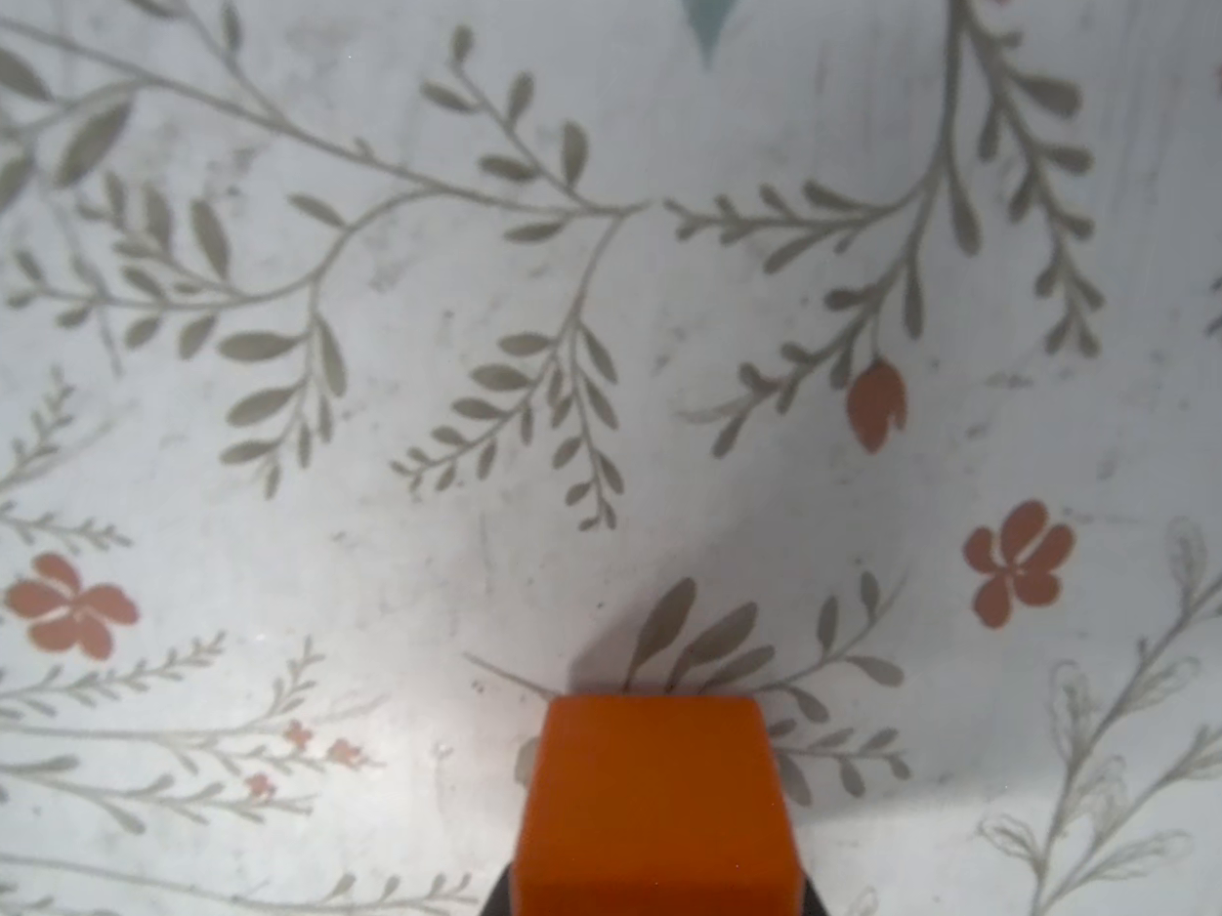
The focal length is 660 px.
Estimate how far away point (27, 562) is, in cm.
8.4
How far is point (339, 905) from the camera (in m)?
0.104
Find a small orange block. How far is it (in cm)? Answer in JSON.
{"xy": [653, 858], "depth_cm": 7.1}
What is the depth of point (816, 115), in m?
0.075
